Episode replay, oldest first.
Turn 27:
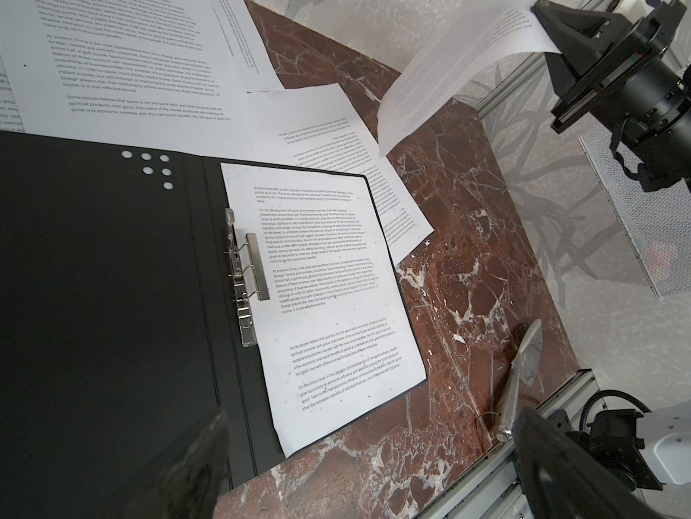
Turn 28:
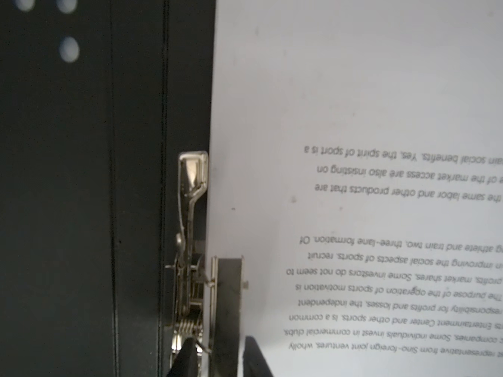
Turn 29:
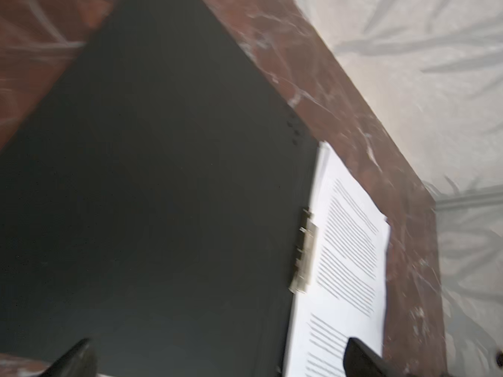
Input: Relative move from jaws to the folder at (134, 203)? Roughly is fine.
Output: 6 cm to the left, 1 cm up and 10 cm forward.
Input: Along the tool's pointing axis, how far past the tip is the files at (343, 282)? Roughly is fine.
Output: About 21 cm along the axis.
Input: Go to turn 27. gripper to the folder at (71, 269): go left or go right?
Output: Left for the folder at (71, 269).
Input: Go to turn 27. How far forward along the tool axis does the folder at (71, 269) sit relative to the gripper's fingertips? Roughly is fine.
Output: Estimated 14 cm.
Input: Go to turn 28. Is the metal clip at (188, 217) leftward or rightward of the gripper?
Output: Hmm, left.
